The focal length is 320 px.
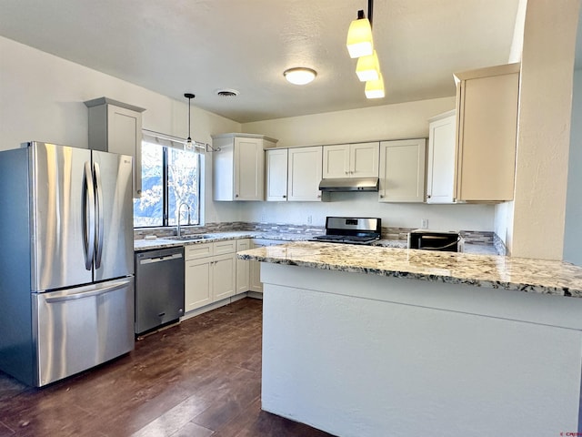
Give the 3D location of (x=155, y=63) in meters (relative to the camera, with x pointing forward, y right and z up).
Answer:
(2.96, -1.24, 1.42)

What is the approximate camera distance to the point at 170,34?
8.05 ft

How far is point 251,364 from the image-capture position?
2627 millimetres

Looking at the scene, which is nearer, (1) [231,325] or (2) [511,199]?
(2) [511,199]

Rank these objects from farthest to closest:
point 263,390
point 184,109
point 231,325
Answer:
point 184,109 > point 231,325 > point 263,390

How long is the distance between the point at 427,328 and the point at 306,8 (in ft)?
6.73

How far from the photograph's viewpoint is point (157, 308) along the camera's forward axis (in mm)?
3244

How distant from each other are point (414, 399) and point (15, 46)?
3769mm

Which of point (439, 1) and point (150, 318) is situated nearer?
point (439, 1)

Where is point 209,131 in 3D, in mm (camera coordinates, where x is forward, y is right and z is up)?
(4578, -1150, 1227)

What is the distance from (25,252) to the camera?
7.29 feet

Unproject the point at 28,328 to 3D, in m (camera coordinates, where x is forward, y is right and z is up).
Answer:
(2.23, -1.80, -0.75)

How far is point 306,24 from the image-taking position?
230 centimetres

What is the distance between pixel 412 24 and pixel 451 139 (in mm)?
1384

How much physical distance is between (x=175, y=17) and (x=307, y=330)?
2.24 metres

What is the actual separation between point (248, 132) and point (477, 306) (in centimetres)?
442

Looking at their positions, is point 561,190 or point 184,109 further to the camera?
point 184,109

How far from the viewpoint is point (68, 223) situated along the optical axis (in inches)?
91.4

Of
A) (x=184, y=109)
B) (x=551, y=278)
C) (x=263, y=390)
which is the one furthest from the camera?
(x=184, y=109)

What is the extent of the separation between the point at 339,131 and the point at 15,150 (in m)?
3.51

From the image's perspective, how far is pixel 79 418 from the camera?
1.94m

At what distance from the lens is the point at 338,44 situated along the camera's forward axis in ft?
8.46

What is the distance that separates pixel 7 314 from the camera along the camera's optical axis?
2.36 meters
